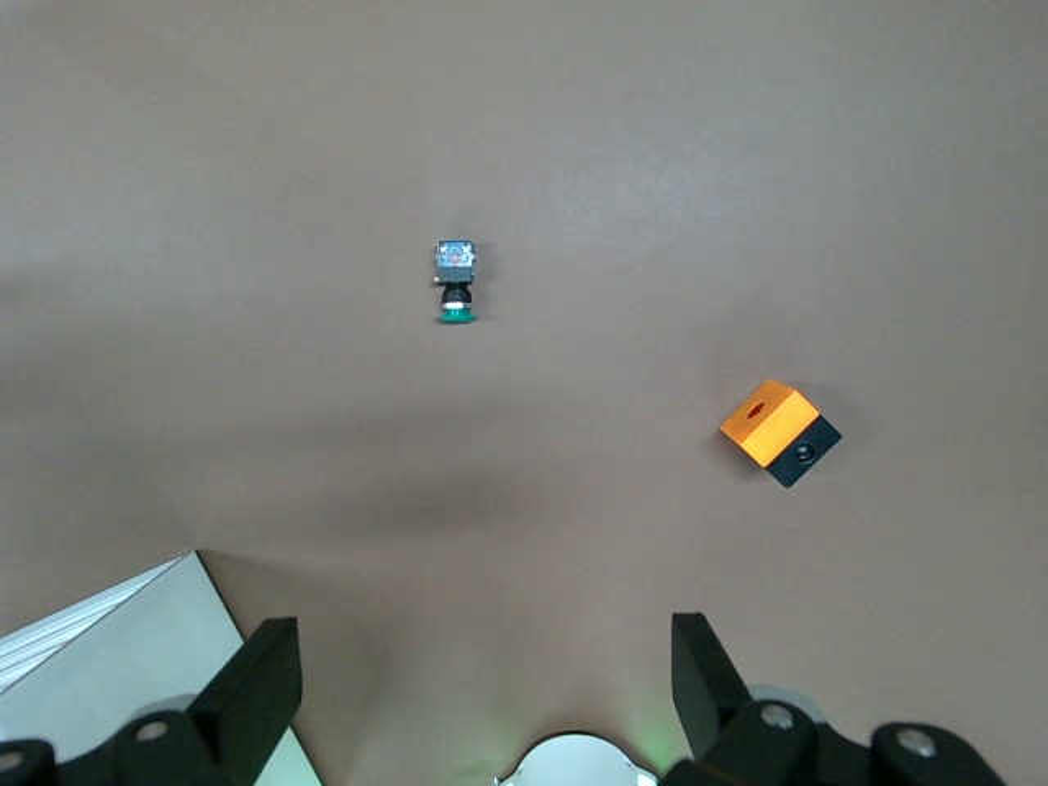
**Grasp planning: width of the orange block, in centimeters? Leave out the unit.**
7.3

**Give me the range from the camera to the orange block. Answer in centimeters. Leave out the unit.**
58.3

